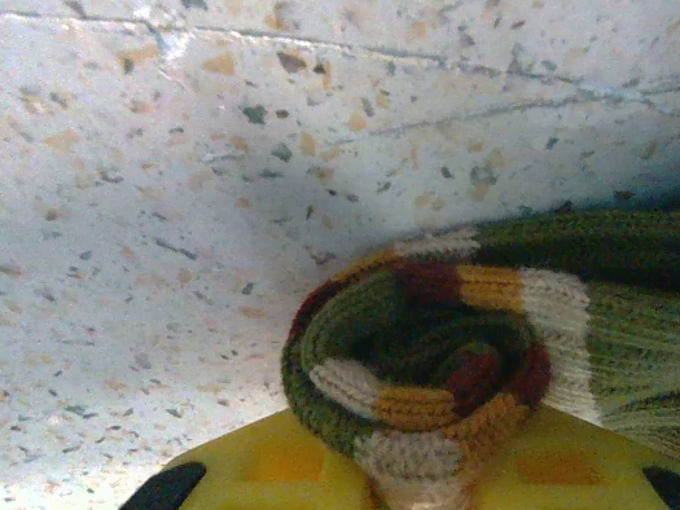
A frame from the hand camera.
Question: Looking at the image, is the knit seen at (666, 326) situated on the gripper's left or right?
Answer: right

